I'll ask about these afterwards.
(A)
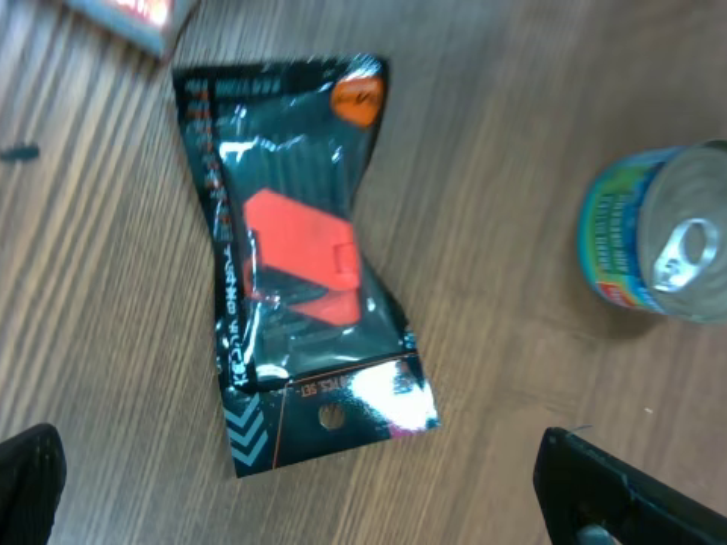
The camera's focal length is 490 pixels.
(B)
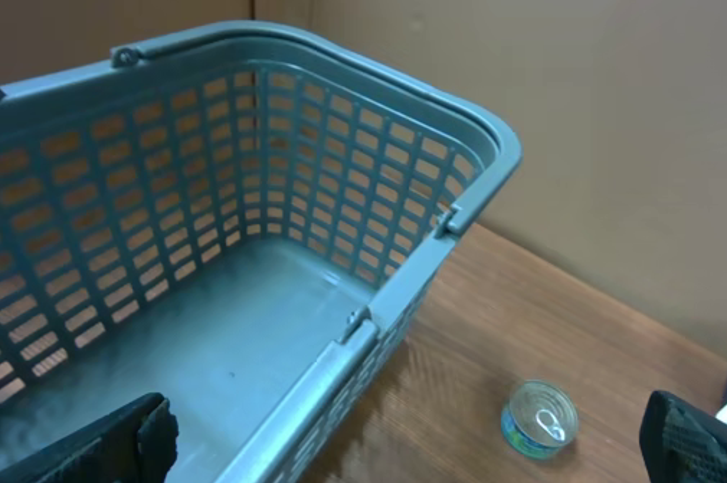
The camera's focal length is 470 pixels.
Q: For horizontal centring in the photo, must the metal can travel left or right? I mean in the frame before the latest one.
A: left
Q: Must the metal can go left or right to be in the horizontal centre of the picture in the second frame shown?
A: left
